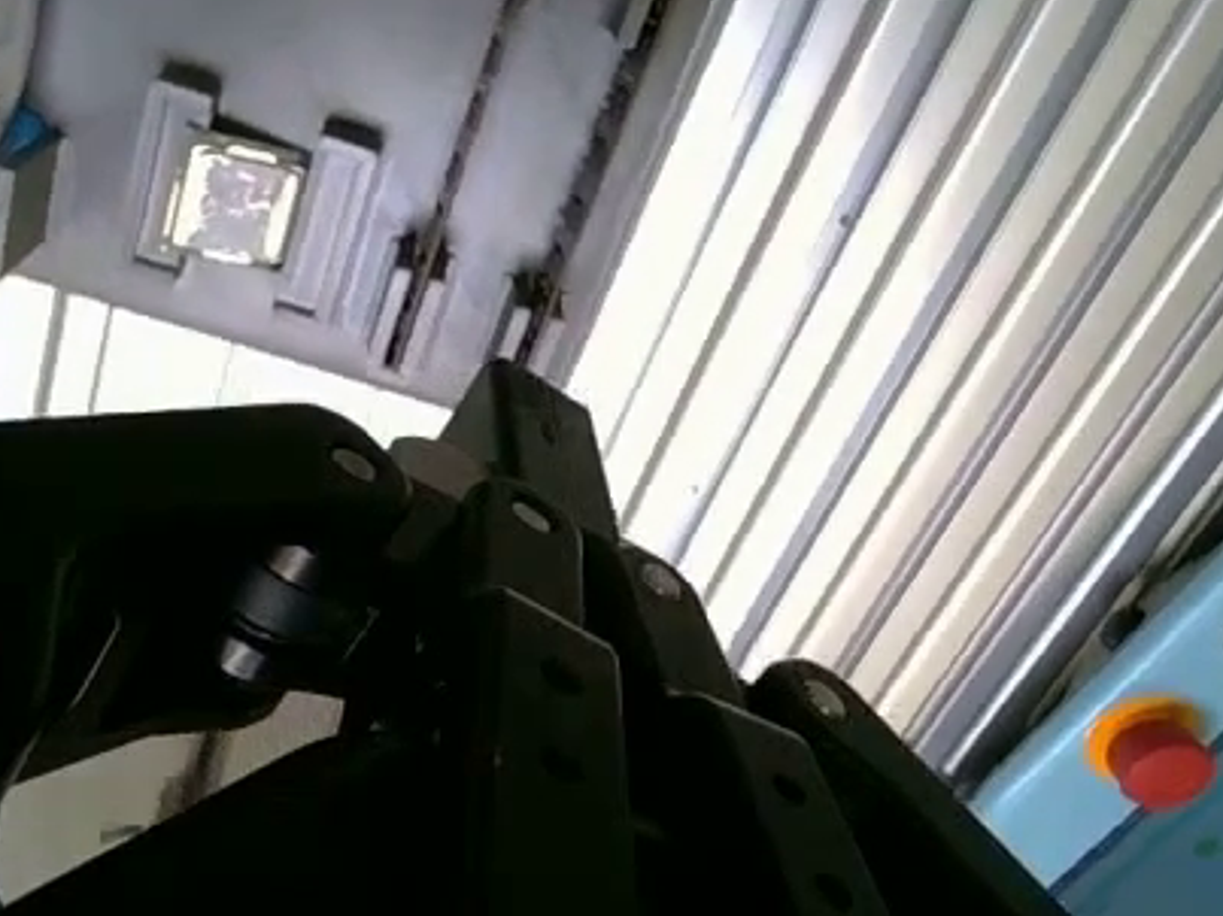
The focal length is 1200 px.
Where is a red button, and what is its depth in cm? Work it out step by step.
Location: (1160, 753)
Edges: (1129, 702), (1168, 807)
Span in pixels = √((1168 − 1129)² + (807 − 702)²) = 112 px
Physical span ≈ 3.5 cm
Distance from the camera = focal length × physical span / span in pixels = 1200 × 3.5 / 112 = 37.5 cm
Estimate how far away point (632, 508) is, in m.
0.41
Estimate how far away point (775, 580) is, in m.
0.42
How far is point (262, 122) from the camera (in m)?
0.34
